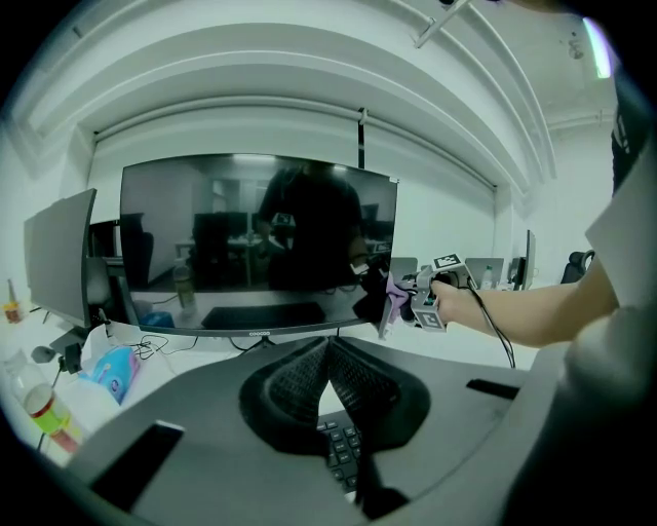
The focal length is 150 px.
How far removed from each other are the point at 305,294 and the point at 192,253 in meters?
0.245

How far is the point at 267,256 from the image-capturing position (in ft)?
0.953

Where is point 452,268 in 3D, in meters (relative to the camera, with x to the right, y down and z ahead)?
(0.245, 0.018, 0.260)

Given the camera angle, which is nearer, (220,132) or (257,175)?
(257,175)

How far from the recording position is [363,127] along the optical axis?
730 millimetres

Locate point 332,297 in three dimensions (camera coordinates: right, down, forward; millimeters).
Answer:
(8, 87, 352)

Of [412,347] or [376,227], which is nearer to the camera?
[376,227]

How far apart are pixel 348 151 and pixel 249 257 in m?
0.774

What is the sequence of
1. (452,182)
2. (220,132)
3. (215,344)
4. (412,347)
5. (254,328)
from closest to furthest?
(254,328)
(215,344)
(412,347)
(220,132)
(452,182)

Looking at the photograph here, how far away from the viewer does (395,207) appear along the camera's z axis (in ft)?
1.175

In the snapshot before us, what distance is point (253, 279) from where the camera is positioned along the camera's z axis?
290 millimetres

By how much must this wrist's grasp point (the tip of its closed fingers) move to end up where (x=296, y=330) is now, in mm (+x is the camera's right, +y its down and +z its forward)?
(-84, 112, 232)

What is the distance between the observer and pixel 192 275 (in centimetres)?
24.9

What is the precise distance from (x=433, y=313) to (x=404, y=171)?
3.068 ft

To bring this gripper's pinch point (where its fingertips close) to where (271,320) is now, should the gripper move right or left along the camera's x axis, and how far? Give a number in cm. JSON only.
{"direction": "left", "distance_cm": 13.4}

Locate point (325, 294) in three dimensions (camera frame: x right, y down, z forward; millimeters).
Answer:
(-6, 78, 346)

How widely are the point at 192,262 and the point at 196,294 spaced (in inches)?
2.63

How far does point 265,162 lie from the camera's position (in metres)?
0.254

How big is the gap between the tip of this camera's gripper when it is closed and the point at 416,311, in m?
0.223

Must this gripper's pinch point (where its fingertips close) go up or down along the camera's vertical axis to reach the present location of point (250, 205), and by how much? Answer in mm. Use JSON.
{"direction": "up", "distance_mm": 154}

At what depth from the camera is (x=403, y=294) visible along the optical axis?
350 millimetres

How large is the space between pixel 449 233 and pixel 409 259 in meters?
0.796

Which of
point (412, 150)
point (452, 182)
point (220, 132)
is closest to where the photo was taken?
point (220, 132)

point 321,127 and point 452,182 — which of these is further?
point 452,182

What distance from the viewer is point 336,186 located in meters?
0.304

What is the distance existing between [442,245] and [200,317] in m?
1.370

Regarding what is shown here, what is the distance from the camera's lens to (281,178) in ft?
0.884
